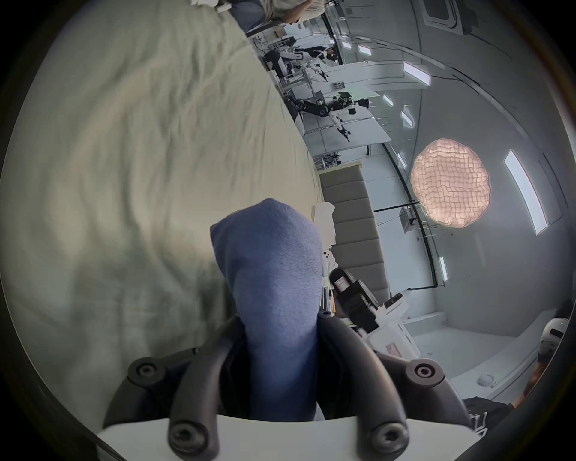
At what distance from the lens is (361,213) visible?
3.660ft

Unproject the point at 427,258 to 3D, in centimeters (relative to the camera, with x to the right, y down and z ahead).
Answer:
(530.8, 106.3, 501.9)

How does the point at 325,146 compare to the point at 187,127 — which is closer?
the point at 187,127

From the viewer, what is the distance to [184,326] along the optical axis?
128 mm

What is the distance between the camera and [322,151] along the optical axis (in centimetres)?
286.7

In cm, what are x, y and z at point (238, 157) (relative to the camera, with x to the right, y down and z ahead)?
(-8.9, -13.3, 28.1)

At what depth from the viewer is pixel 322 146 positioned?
2.933 m

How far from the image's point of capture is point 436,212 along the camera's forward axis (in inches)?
44.77

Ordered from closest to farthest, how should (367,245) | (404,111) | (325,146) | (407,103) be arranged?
(367,245)
(325,146)
(407,103)
(404,111)

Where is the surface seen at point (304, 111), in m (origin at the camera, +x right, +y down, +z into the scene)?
(0.264, -1.904, 2.283)

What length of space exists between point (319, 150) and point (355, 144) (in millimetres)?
687

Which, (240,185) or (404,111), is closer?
(240,185)

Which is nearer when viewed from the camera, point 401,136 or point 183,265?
point 183,265

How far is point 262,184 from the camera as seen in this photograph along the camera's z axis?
35.7 centimetres

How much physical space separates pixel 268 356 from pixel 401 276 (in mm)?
6900

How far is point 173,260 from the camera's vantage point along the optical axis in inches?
5.41

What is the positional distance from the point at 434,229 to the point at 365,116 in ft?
16.033

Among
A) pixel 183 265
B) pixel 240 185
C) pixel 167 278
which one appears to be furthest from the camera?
pixel 240 185

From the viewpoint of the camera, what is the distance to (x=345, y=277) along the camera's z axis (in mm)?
281

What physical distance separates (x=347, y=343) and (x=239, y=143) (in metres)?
0.332

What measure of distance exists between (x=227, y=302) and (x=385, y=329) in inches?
9.48

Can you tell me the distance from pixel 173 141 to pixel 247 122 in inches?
9.39

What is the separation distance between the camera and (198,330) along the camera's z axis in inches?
5.55
